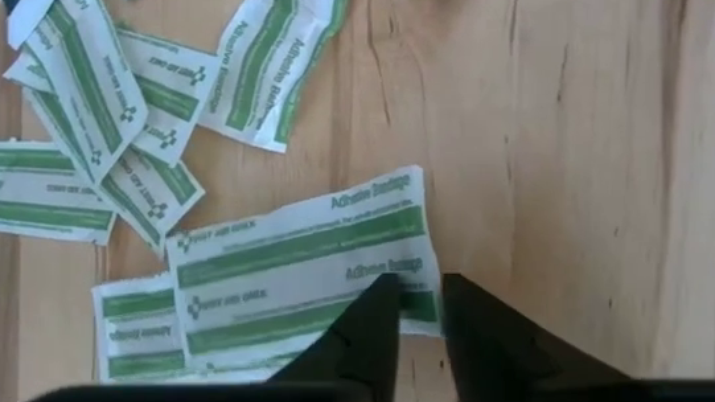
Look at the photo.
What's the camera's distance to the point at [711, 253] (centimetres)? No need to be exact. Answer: 9 cm
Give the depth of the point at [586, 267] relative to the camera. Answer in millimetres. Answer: 97 mm
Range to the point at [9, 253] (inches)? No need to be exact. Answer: 7 in
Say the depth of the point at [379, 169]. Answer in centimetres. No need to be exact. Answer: 12 cm
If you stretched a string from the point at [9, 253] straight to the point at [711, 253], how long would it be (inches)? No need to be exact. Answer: 9 in
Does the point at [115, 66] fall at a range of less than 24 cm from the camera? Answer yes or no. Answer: yes
